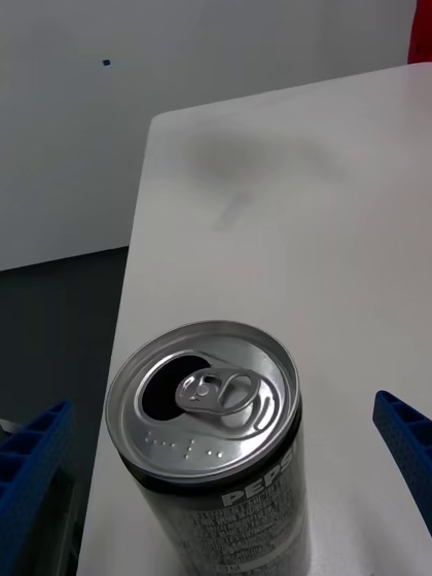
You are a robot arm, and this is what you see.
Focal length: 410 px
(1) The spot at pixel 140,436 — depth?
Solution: 99mm.
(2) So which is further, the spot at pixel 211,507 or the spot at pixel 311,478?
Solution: The spot at pixel 311,478.
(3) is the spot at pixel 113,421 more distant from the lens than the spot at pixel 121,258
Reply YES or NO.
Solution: NO.
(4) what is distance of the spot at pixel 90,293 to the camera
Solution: 1671mm.
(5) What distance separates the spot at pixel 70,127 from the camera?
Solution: 1475mm.
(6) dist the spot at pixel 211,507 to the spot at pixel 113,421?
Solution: 33mm.
